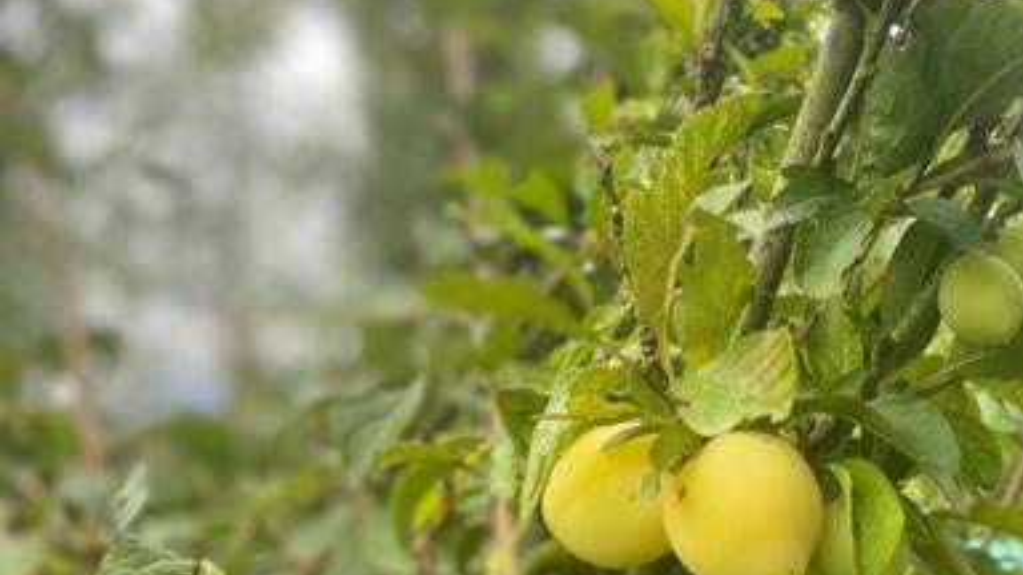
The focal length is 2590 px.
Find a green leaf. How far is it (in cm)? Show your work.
Location: (675, 200)
Opposite edges: (635, 307), (725, 97)
Apparent size = √((725 − 635)² + (307 − 97)²) = 228 px
Actual size ≈ 5.7 cm
Distance from the camera = focal length × actual size ÷ apparent size = 2590 × 5.7 ÷ 228 = 64.8 cm
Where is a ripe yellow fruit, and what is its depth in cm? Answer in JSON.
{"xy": [744, 515], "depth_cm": 62.6}
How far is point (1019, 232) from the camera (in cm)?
66.9
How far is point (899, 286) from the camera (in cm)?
66.2
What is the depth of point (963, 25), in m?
0.624
